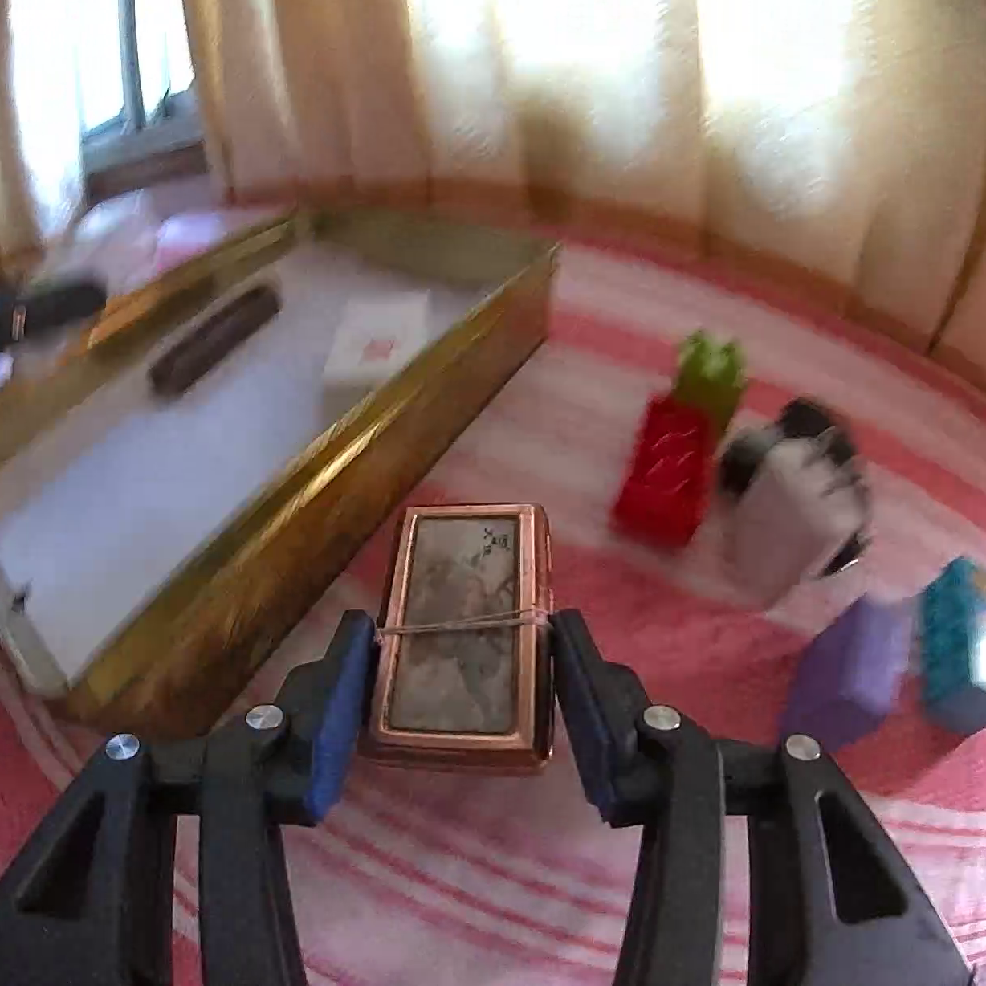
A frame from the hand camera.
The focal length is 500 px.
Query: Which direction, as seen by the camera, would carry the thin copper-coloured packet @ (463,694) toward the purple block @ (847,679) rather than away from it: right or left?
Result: right
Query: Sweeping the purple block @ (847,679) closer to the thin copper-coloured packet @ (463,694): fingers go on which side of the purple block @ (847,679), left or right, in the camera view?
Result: right
